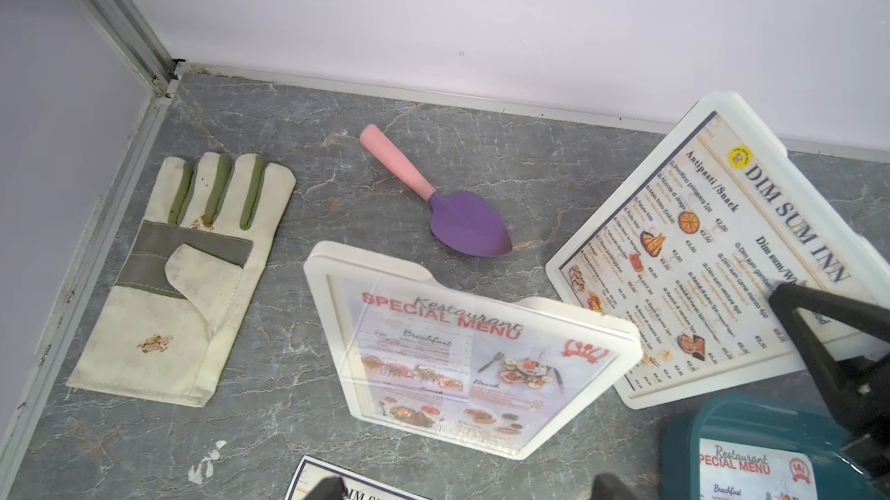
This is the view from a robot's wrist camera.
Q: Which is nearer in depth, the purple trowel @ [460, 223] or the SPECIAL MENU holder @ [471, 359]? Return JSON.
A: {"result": "SPECIAL MENU holder"}
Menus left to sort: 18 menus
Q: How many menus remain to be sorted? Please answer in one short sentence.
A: There are 18 menus left to sort.
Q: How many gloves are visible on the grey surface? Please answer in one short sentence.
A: There is one glove visible.
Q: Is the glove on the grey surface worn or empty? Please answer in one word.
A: Empty
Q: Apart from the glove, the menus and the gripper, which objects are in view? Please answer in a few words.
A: A trowel and a teal container
